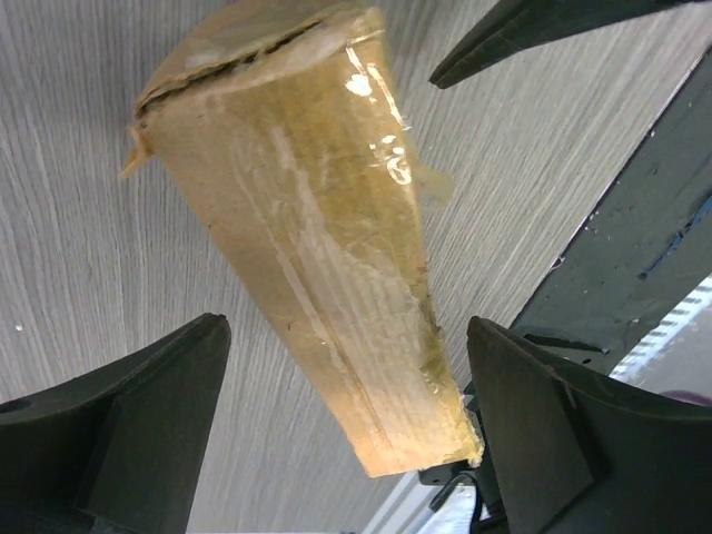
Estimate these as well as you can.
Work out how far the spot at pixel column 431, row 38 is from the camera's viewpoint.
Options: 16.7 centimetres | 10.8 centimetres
16.7 centimetres
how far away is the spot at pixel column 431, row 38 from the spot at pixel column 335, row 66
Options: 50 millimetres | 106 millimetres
106 millimetres
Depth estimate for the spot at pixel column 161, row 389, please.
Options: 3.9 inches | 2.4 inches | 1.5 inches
3.9 inches
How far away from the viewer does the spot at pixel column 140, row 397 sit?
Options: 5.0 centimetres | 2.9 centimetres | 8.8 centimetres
8.8 centimetres
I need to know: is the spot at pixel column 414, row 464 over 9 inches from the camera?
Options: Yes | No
No
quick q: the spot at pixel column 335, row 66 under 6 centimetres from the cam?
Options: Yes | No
No
